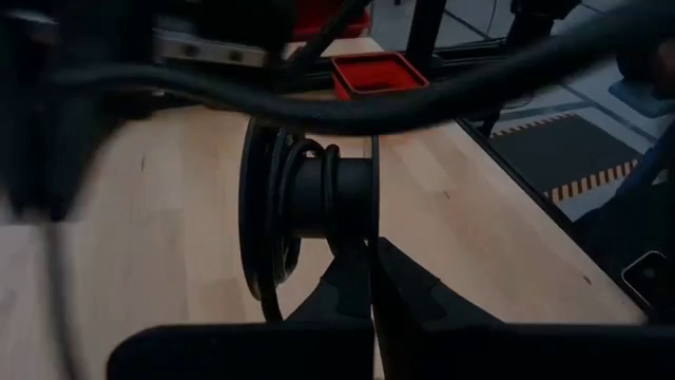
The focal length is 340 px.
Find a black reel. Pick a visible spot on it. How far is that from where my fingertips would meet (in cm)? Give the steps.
Where the fingertips would meet: pixel (371, 252), depth ≈ 11.0 cm
Black reel: pixel (308, 189), depth ≈ 11.5 cm
Forward = object depth − fingertip depth = 11.5 − 11.0 = 0.5 cm
Right of the fingertips ≈ -2.1 cm
Down from the fingertips ≈ -2.0 cm
Total distance = √(forward² + right² + down²) = √(0.5² + (-2.1)² + (-2.0)²) = 2.9 cm
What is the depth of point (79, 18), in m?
0.105
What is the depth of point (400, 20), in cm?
292.3
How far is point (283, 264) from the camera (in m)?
0.116
